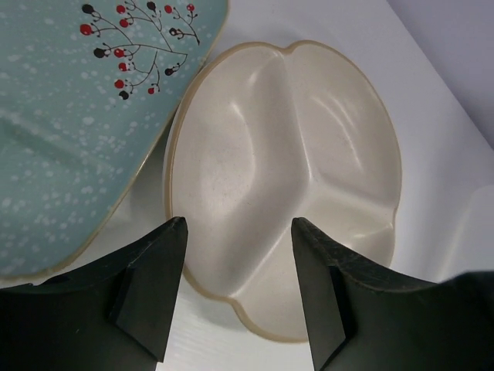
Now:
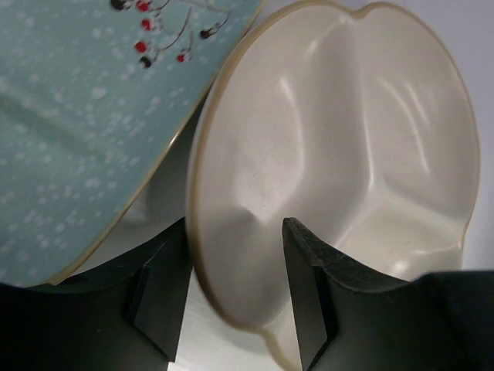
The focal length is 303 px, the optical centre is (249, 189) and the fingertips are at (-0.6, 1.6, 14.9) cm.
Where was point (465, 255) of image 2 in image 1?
[396, 234]
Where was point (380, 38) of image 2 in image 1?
[309, 66]
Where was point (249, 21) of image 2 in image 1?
[202, 60]
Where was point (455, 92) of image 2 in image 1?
[373, 103]
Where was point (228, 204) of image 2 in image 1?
[197, 203]
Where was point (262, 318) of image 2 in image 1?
[229, 290]
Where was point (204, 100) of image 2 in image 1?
[171, 122]
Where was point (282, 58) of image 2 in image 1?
[230, 86]
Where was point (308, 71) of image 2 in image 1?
[253, 95]
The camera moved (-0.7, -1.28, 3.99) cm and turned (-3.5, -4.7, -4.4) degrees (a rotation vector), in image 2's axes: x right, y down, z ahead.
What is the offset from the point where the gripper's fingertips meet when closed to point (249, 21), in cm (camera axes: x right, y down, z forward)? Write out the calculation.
Same point in image 1: (202, 60)
Lens distortion: small
With the camera's turn undone = (202, 60) rotated by (3.5, 4.7, 4.4) degrees = (237, 36)
Shift in y = 36 - 21 = 15 px
Pixels from centre = 36 - 189 = -153 px
Depth = (focal length × move down - pixels from centre × move ahead) / shift = (303 × (-1.28) - (-153) × 3.99) / 15 = (-387.84 - (-610.47)) / 15 = 222.63 / 15 = 14.8 cm
Right of the camera = (x - centre x) × depth / focal length = (249 - 249) × 14.8 / 303 = 0.0 cm
Down from the camera = (y - centre y) × depth / focal length = (21 - 189) × 14.8 / 303 = -8.2 cm
From the fingertips = (right, down, depth) - fingertips = (0.0, -8.2, 14.8) - (-0.6, 1.6, 14.9) = (0.6, -9.8, -0.1) cm
Between the fingers? no
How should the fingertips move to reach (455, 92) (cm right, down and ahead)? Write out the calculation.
Same point in image 1: (373, 103)
Lens distortion: small
With the camera's turn undone = (373, 103) rotated by (3.5, 4.7, 4.4) degrees = (413, 90)
Shift in x = 413 - 455 = -42 px
Pixels from centre = 413 - 249 = 164 px
Depth = (focal length × move right - pixels from centre × move ahead) / shift = (303 × (-0.7) - 164 × 3.99) / (-42) = (-212.1 - 654.36) / (-42) = -866.46 / (-42) = 20.6 cm
Right of the camera ≈ 14.2 cm
Down from the camera ≈ -6.7 cm
From the fingertips = (right, down, depth) - fingertips = (14.2, -6.7, 20.6) - (-0.6, 1.6, 14.9) = (14.8, -8.3, 5.7) cm
Between the fingers? no
